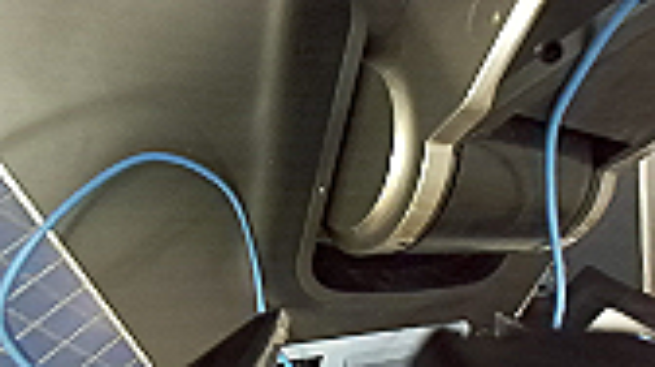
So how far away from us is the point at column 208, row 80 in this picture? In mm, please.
209 millimeters.
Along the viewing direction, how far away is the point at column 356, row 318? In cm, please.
28.5 centimeters.
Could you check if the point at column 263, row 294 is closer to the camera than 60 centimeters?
Yep.
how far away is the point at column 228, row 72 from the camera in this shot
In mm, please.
214 millimeters.
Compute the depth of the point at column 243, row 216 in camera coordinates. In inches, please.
8.8 inches.
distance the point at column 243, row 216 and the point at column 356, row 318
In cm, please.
13.3 centimeters.
